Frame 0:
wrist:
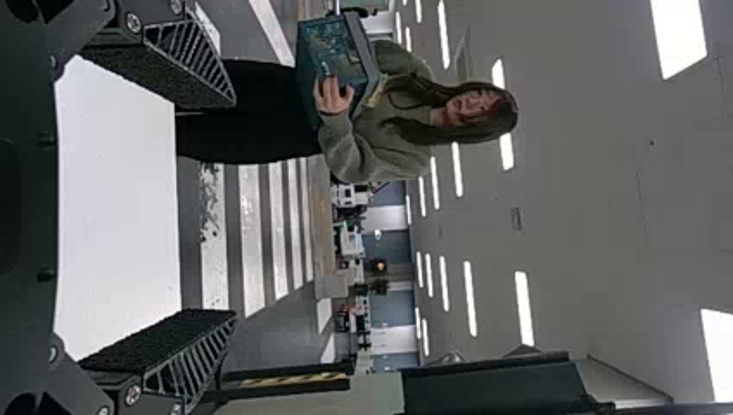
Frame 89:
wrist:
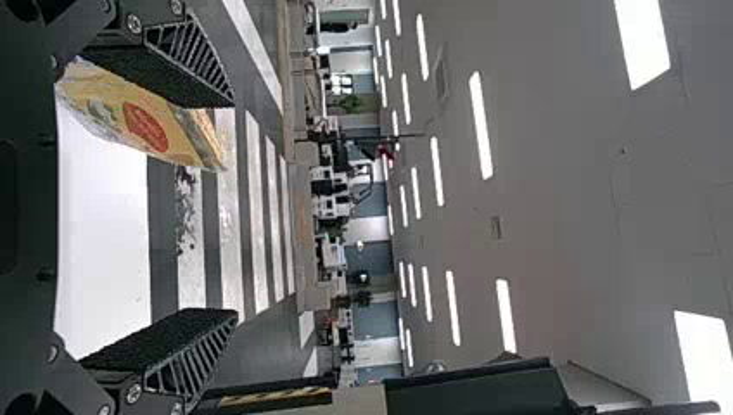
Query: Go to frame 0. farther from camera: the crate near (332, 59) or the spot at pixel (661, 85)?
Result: The spot at pixel (661, 85)
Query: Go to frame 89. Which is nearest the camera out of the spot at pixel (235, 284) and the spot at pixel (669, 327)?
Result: The spot at pixel (669, 327)
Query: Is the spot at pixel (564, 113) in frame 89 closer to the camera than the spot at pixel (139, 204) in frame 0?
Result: No
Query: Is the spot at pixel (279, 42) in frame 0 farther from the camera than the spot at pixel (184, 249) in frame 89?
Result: Yes
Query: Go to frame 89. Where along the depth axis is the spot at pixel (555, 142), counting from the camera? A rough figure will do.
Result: Approximately 2.9 m
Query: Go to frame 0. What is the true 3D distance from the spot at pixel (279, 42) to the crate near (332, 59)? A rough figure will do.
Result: Approximately 4.4 m
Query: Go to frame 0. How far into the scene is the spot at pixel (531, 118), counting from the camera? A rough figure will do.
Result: Approximately 3.7 m
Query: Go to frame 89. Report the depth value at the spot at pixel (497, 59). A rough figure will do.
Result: Approximately 3.9 m
